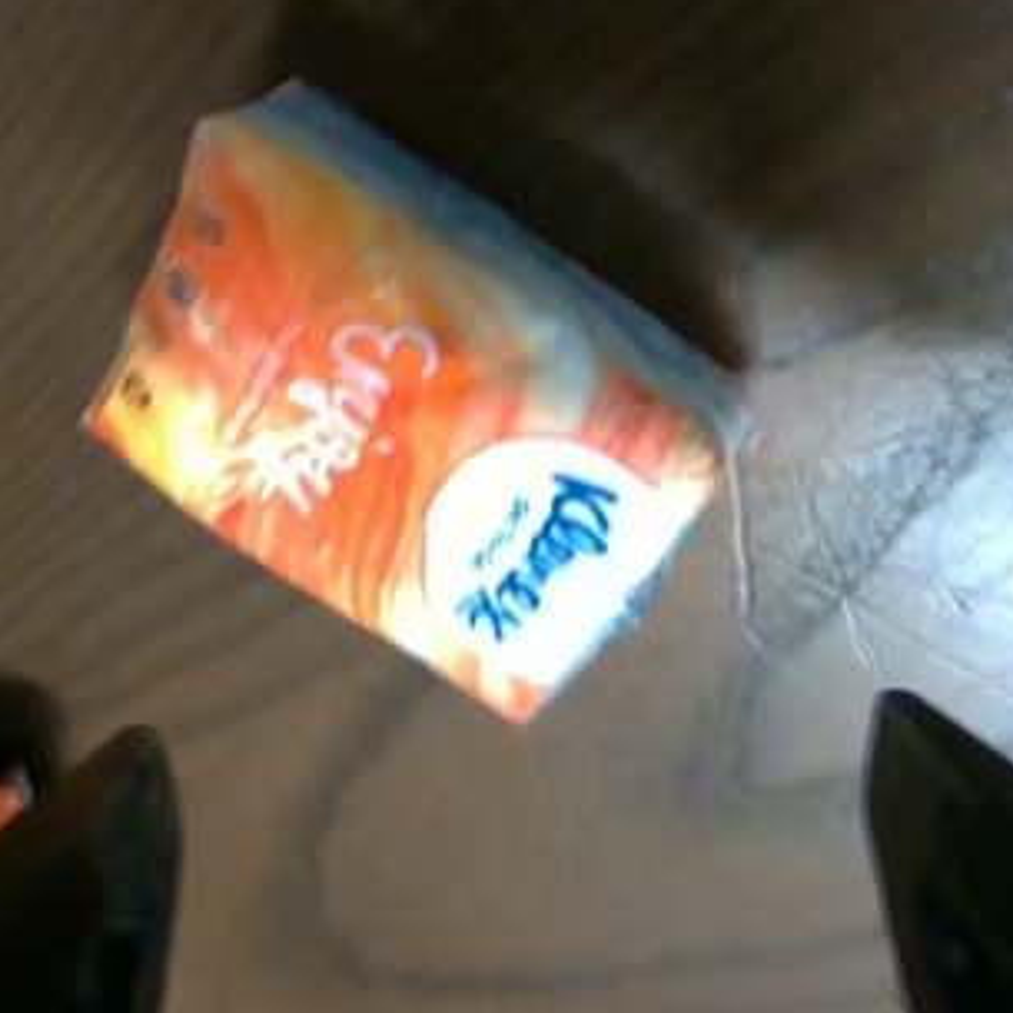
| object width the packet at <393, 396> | 6.9 cm |
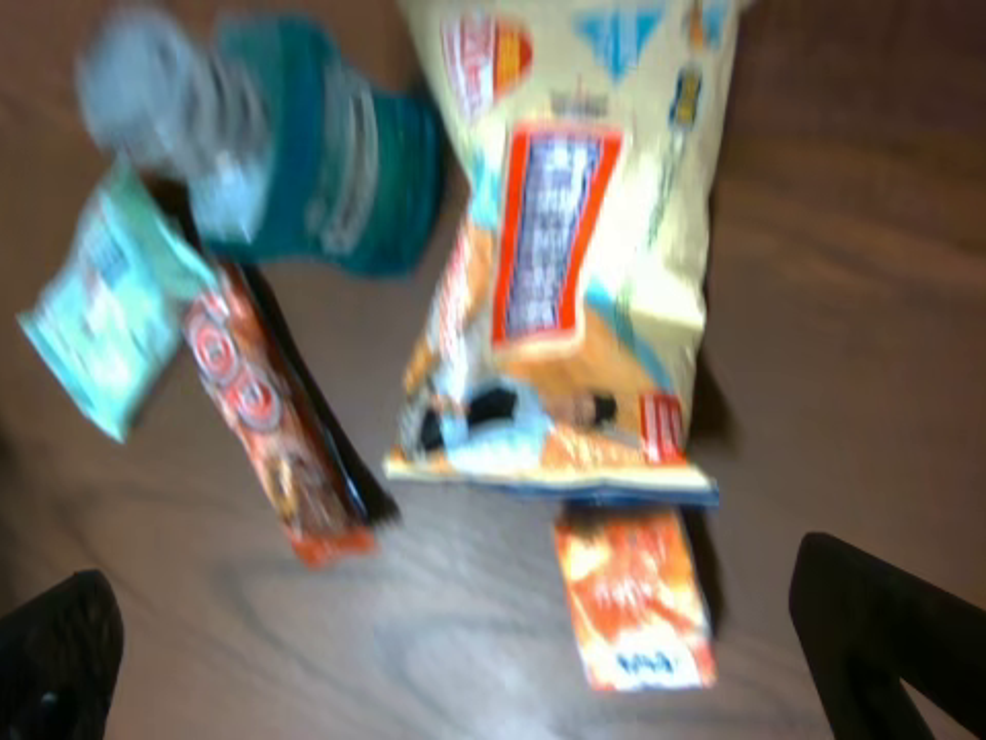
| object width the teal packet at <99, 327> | 7.0 cm |
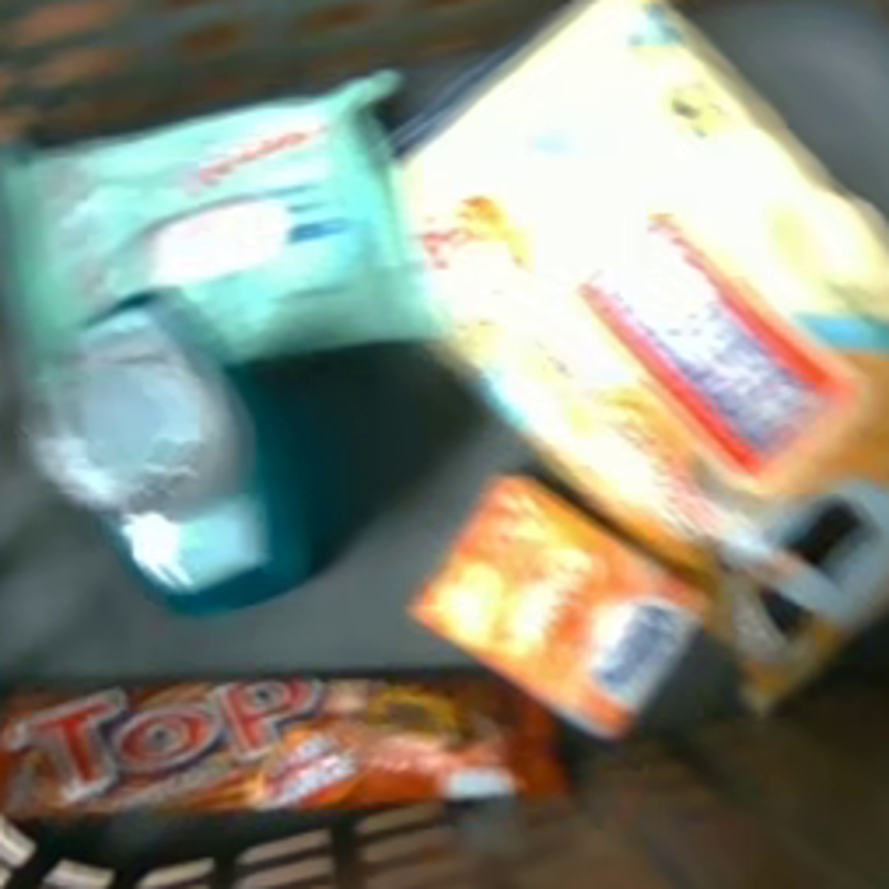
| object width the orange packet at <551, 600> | 5.3 cm |
